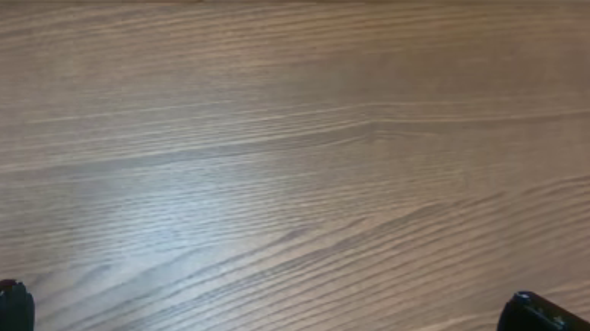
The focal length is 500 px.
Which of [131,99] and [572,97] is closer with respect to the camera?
[131,99]

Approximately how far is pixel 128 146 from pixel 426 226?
326 mm

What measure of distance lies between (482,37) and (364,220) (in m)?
0.32

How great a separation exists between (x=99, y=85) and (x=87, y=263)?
16.4 centimetres

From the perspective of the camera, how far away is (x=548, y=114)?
66.7 centimetres

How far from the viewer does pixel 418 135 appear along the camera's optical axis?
580 millimetres

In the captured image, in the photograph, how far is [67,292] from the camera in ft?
1.34

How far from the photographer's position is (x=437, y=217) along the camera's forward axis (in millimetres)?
562

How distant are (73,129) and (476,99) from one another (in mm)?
472

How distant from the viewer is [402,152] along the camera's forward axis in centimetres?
56.6

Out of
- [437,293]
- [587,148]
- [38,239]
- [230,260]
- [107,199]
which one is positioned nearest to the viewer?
[38,239]

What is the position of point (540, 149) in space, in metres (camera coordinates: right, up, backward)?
(0.313, 0.022, -0.646)

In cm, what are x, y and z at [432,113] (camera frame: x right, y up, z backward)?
(16.3, 6.4, -59.6)

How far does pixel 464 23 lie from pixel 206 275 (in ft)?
1.52

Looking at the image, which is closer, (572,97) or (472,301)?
(472,301)

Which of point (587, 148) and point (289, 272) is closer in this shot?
point (289, 272)

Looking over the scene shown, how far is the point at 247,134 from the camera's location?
19.73 inches

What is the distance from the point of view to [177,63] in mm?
491

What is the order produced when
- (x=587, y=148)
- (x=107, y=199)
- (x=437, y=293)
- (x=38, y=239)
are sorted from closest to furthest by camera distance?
(x=38, y=239)
(x=107, y=199)
(x=437, y=293)
(x=587, y=148)

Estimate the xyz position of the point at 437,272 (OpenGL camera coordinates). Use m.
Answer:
(0.151, -0.114, -0.545)

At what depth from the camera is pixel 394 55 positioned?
59.6 cm

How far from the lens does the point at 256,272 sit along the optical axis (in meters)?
0.47

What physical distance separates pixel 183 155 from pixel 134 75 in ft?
0.30
